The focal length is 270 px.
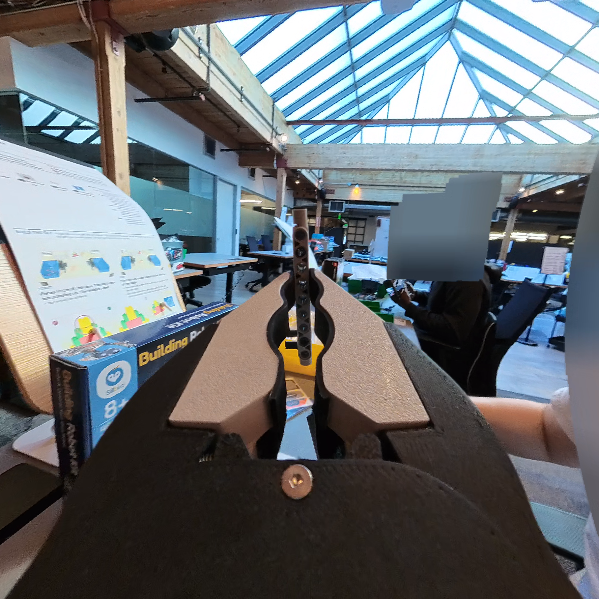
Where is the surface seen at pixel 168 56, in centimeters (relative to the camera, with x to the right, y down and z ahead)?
(-185.9, -348.5, 381.2)

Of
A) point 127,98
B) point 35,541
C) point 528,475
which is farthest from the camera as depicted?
point 127,98

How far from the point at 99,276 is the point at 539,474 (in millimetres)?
2089

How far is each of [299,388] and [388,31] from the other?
6.816m

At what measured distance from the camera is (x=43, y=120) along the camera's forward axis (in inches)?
129.96

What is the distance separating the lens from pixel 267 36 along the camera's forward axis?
449.6cm

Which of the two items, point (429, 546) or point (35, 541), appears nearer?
point (429, 546)

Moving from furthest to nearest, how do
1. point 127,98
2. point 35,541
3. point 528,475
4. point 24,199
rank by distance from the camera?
point 127,98, point 528,475, point 24,199, point 35,541

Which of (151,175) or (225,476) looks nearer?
(225,476)

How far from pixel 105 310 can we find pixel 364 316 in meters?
0.490

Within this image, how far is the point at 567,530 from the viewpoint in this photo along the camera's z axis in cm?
48.2

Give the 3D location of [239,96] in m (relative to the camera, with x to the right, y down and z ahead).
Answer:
(-1.035, -3.572, 4.653)

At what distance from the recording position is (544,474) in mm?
1383

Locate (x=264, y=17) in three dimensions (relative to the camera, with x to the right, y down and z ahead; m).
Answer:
(-0.548, -4.512, 4.219)

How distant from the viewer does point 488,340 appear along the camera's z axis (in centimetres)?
120.1

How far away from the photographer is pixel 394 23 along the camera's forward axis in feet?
15.253

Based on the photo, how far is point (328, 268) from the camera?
1368 millimetres

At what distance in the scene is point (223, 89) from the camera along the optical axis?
4.200 metres

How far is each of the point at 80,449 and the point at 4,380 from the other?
1919 millimetres

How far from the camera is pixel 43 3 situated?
257.5cm

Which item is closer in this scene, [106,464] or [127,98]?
[106,464]

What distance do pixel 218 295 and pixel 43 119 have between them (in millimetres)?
3040

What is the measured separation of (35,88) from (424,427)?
4.954 meters
